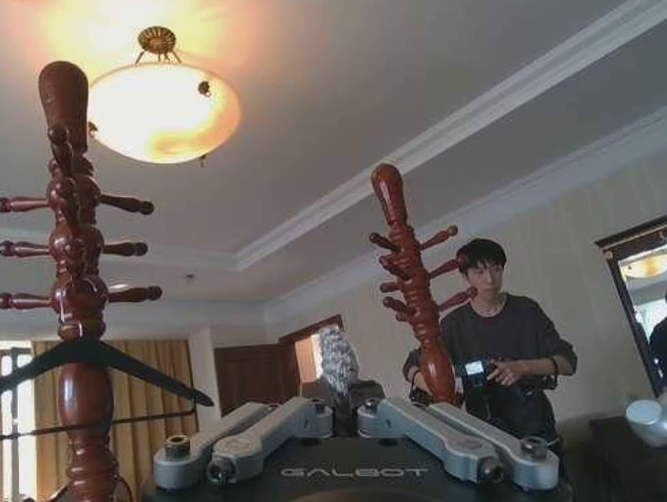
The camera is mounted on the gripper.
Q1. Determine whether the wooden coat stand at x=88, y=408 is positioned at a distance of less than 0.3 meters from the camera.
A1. nope

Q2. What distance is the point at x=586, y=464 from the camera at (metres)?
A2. ~2.89 meters

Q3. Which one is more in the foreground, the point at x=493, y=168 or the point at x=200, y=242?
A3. the point at x=493, y=168

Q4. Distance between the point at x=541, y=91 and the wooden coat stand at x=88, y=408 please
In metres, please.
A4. ~2.66 meters

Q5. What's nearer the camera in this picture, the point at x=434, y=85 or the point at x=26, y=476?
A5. the point at x=434, y=85

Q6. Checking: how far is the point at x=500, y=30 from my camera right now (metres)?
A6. ~2.47 meters

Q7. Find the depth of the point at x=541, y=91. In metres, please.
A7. ~2.77 meters

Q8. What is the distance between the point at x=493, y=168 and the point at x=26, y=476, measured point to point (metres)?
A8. ~4.45 meters

